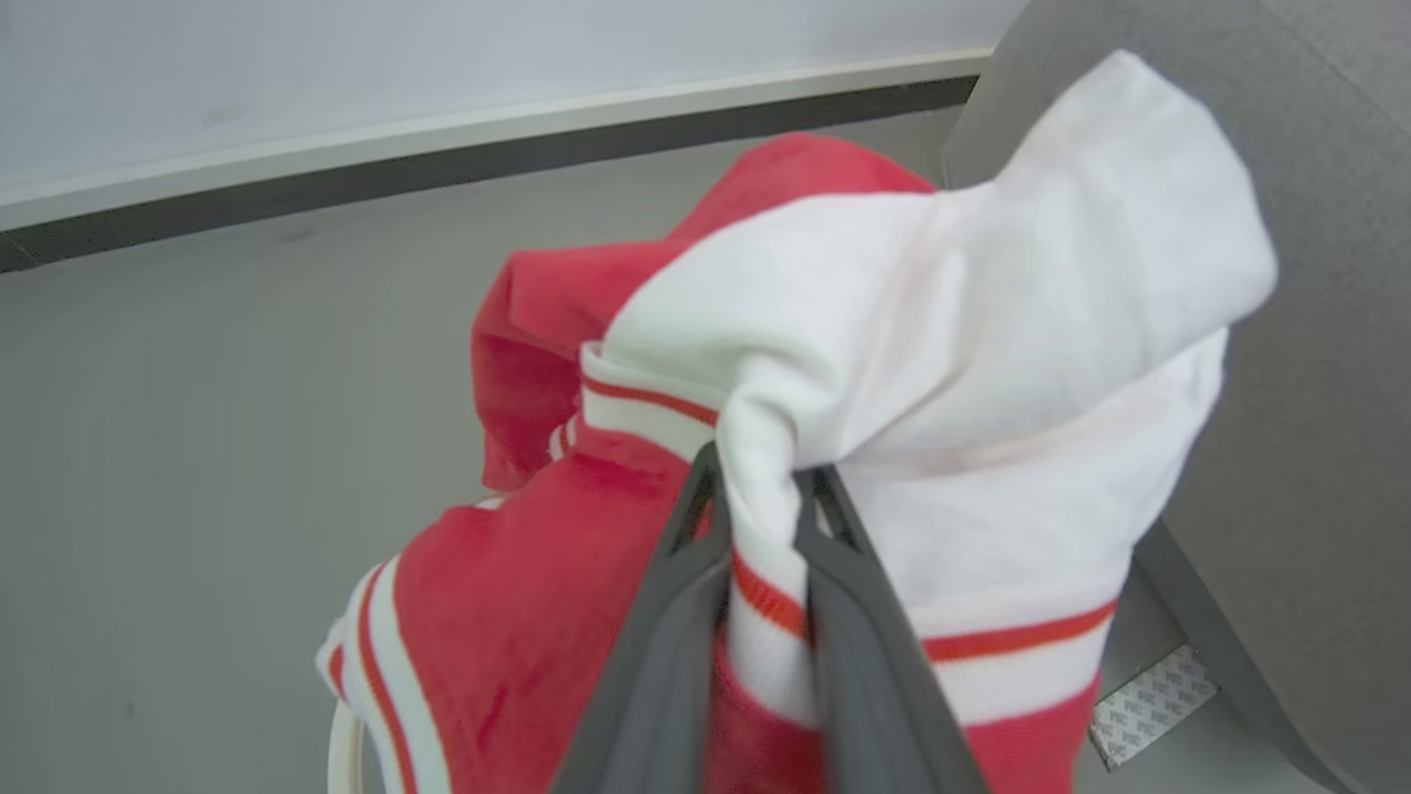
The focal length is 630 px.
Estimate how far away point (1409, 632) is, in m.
0.29
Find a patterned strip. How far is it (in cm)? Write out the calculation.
Position in the image: (1152, 702)
Opposite edges: (1130, 680), (1166, 732)
Apparent size = √((1166 − 1130)² + (732 − 680)²) = 63 px
Real size ≈ 4.4 cm
Depth = focal length × real size ÷ apparent size = 630 × 4.4 ÷ 63 = 44.0 cm
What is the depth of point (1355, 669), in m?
0.32
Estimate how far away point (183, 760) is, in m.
0.35
